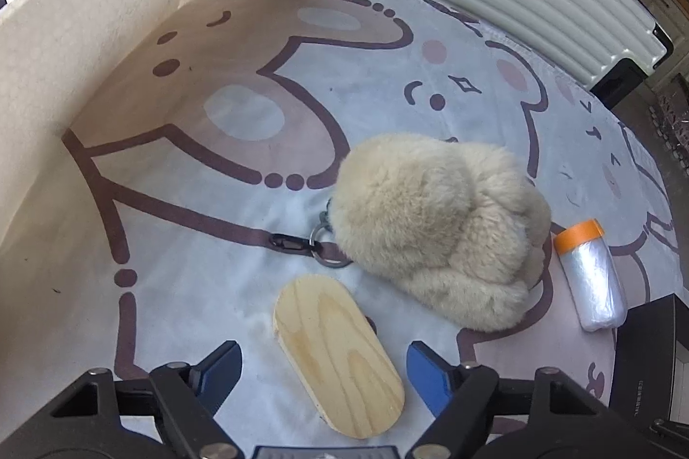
If the goal is to get the beige plush toy farther from the photo's vertical midline, should I tap its left or right side?
left
With left and right reversed by mistake, which of the orange cap @ (587, 231) or the beige plush toy would be picked as 'the one on the left'?
the orange cap
Which of the oval wooden block @ (340, 362) or the orange cap @ (587, 231) sits with a smaller gap to the image's lower border?
the oval wooden block
Suppose the frame gets spun around a half turn. Would the orange cap @ (587, 231) then be to the right or left of the oval wooden block @ (340, 362)?
left
Suppose the image is rotated 180 degrees. Which of the oval wooden block @ (340, 362) or the beige plush toy would end up nearer the top edge?
the oval wooden block
